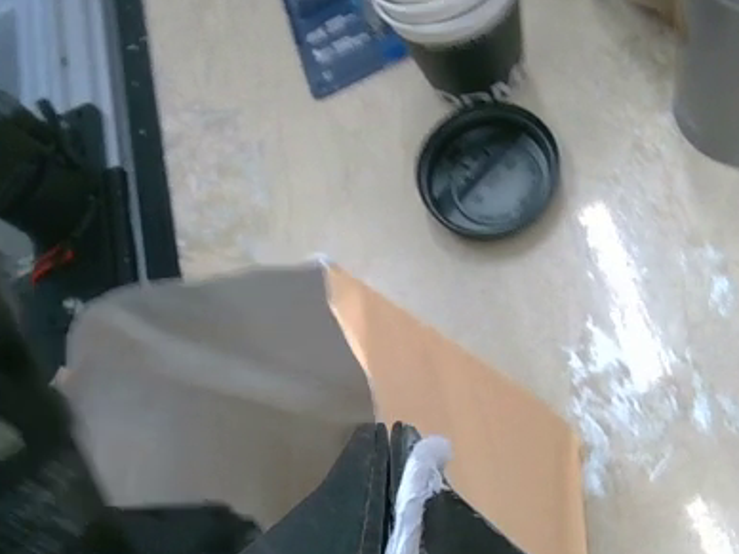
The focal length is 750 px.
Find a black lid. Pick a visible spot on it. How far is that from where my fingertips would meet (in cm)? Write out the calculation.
Where the fingertips would meet: at (390, 440), depth ≈ 14.9 cm
Black lid: at (490, 158), depth ≈ 49.5 cm
Forward = object depth - fingertip depth = 49.5 - 14.9 = 34.6 cm
Right of the fingertips ≈ 6.3 cm
Down from the fingertips ≈ -14.5 cm
Straight-line distance = sqrt(forward^2 + right^2 + down^2) = sqrt(34.6^2 + 6.3^2 + (-14.5)^2) = 38.0 cm
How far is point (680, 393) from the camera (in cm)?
42.9
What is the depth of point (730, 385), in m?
0.422
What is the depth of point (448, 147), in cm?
50.0
